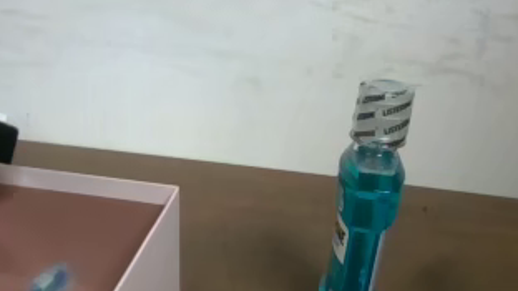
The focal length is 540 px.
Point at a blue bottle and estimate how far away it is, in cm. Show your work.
Position in the image: (369, 167)
Edge pixels: (338, 213), (392, 222)
Size in pixels = √((392 - 338)² + (222 - 213)²) = 55 px
Physical size ≈ 3.2 cm
Depth = focal length × physical size / size in pixels = 540 × 3.2 / 55 = 31.4 cm
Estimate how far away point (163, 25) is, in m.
0.568
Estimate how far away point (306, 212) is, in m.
0.544
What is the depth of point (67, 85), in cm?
61.1
